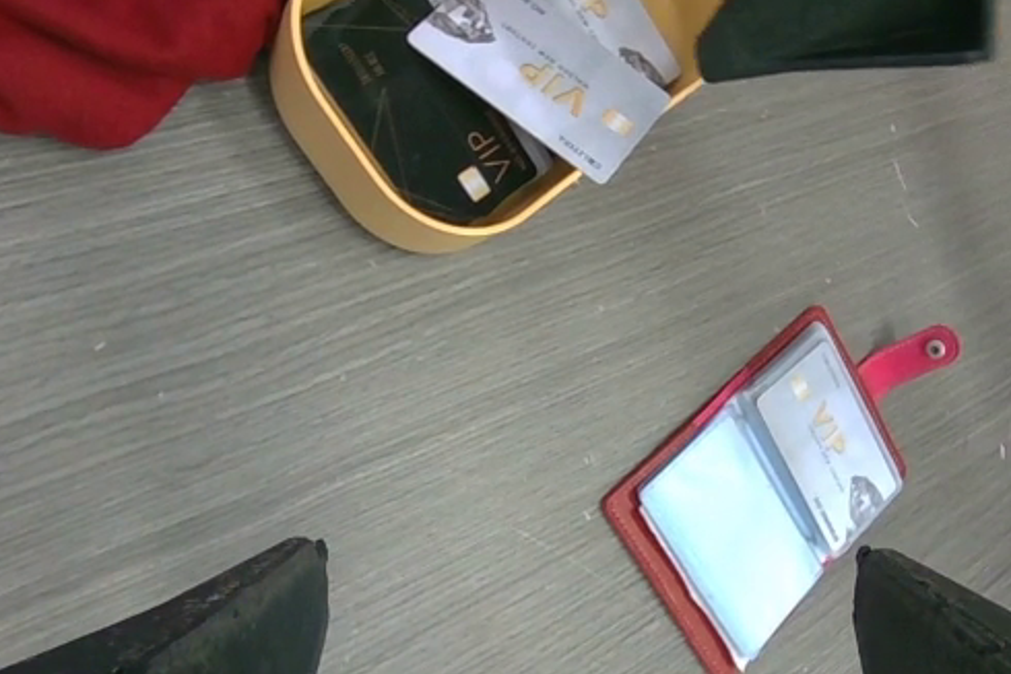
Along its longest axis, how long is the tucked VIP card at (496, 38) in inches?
3.3
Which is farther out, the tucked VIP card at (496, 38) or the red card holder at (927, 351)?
red card holder
